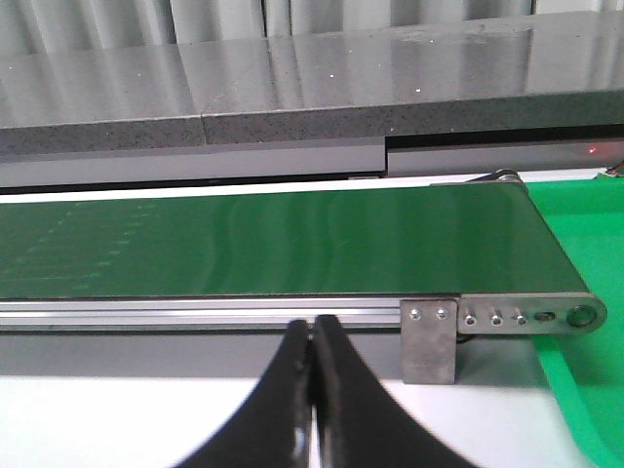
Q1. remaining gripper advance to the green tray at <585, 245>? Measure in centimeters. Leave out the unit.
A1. 28.8

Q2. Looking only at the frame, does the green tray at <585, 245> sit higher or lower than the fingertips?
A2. higher

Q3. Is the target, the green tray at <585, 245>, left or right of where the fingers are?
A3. right

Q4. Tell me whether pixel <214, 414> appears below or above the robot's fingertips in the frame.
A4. below

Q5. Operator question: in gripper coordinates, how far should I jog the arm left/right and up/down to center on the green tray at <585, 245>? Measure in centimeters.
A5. right 24.1; down 9.5

